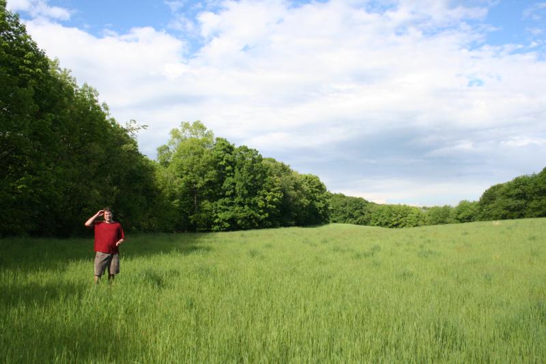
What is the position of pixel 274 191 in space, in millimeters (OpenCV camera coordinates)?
(191, 1778, 58375)

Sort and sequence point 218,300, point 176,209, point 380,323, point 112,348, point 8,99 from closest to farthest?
point 112,348 → point 380,323 → point 218,300 → point 8,99 → point 176,209

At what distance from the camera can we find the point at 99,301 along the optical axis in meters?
5.90

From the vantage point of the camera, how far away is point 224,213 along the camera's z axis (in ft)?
157

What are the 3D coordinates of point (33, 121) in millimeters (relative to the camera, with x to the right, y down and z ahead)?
(-12883, -3225, 16844)

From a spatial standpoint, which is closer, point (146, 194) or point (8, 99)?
point (8, 99)

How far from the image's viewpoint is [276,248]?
17312 mm

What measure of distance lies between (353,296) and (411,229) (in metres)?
31.7

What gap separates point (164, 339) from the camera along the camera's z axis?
4305 mm

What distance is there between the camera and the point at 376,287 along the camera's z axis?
771 cm

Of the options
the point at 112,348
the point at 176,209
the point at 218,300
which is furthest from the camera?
the point at 176,209

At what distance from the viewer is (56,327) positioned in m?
4.69

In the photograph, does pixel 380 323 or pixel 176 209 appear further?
pixel 176 209

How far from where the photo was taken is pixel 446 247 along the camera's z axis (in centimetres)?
1666

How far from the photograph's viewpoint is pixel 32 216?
20281 millimetres

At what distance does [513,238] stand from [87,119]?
98.4 ft

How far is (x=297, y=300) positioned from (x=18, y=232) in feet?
68.7

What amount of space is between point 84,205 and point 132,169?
5.73m

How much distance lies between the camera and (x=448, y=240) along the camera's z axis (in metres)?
20.1

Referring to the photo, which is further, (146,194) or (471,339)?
(146,194)

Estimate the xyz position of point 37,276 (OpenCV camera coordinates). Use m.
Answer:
(-6.18, 2.47, 8.24)

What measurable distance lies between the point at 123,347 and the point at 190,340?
32.8 inches

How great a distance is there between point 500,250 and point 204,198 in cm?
4067
